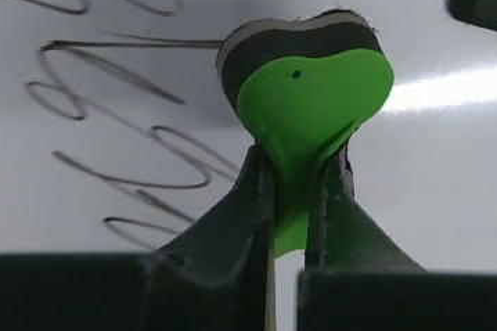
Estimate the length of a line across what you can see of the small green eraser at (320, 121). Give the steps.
Actual size ≈ 3.1 cm
Edge pixels: (256, 142), (384, 101)
Apparent size = √((384 − 256)² + (142 − 101)²) = 134 px
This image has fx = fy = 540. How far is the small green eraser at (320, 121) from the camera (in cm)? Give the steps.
Distance = focal length × actual size / apparent size = 540 × 3.1 / 134 = 12.5 cm
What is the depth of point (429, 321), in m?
0.03
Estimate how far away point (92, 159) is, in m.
0.20
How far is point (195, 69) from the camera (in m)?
0.19
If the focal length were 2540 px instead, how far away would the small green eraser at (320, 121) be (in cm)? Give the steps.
Distance = focal length × actual size / apparent size = 2540 × 3.1 / 134 = 58.8 cm
